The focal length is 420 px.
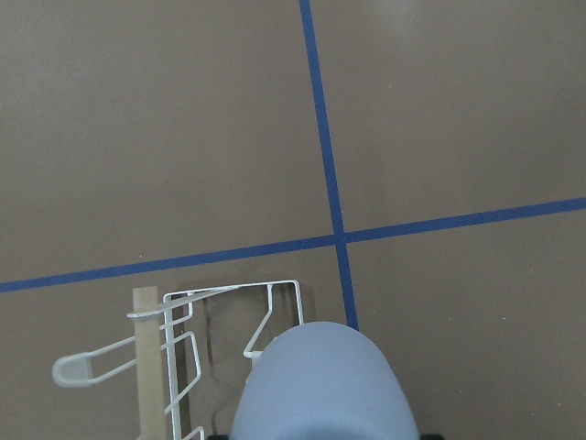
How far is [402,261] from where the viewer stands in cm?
38.8

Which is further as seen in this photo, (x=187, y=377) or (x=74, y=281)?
(x=74, y=281)

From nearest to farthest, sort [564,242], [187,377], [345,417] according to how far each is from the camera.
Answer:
[345,417], [564,242], [187,377]

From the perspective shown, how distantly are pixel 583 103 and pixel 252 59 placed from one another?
1.007 ft

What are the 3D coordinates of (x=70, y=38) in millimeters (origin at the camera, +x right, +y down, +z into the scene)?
(-247, -203, 469)

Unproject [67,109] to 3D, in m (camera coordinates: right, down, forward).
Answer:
(-0.246, -0.123, 0.463)

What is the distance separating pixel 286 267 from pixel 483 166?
0.202 metres

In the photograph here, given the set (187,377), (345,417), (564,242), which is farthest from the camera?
(187,377)

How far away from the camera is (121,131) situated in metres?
0.449

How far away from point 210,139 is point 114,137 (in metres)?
0.107

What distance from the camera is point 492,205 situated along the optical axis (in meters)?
0.377

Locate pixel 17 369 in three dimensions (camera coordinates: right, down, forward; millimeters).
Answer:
(-293, 158, 450)

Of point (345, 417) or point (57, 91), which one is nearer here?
point (345, 417)

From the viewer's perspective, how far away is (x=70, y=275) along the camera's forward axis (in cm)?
44.7

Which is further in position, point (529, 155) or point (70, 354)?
point (70, 354)

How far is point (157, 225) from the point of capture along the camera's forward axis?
0.433 m

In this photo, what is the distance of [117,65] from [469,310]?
43.0 centimetres

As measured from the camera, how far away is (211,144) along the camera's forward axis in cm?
42.9

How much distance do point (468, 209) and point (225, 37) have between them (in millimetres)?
293

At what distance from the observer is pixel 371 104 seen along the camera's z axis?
0.403 metres

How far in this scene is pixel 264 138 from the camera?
0.420 m

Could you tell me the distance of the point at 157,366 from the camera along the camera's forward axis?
0.777 feet

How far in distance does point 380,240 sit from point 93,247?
11.57 inches
